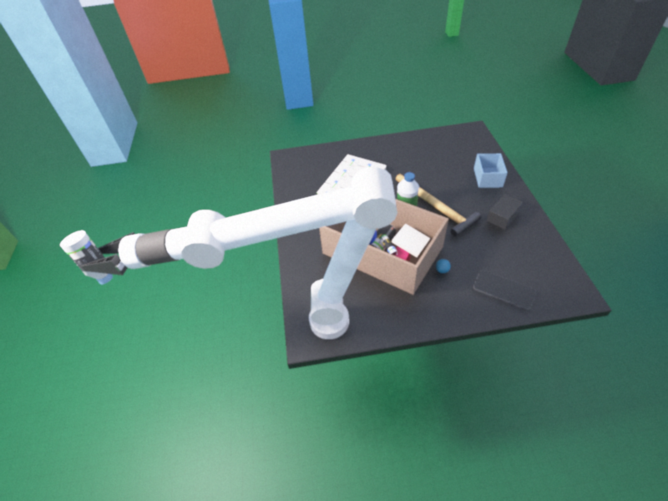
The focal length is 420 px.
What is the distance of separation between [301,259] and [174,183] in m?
1.582

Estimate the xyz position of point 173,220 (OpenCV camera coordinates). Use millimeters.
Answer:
(-882, -167, 2326)

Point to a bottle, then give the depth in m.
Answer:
[84,254], 0.872 m

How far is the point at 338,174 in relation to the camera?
147.5 cm

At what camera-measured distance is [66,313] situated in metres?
1.966

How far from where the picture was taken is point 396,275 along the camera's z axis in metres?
1.150

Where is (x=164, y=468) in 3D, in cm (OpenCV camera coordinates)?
(-60.2, 77.4, 150.3)

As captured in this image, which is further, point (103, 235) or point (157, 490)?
point (103, 235)

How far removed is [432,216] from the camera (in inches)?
47.20

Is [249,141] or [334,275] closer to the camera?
[334,275]

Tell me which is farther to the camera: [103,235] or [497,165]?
[103,235]

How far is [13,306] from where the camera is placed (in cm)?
201.0

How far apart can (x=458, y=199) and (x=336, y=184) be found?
410 millimetres

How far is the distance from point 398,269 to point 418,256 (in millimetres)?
150

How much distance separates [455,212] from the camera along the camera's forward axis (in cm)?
132.4

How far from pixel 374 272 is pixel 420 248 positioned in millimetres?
147

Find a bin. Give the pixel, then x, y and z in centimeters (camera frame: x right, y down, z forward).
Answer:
[490,166], at (54.6, -29.3, 147.8)

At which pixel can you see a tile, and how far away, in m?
(411,240), 1.211 m

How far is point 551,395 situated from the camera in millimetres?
1582

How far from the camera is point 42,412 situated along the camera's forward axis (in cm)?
166.4
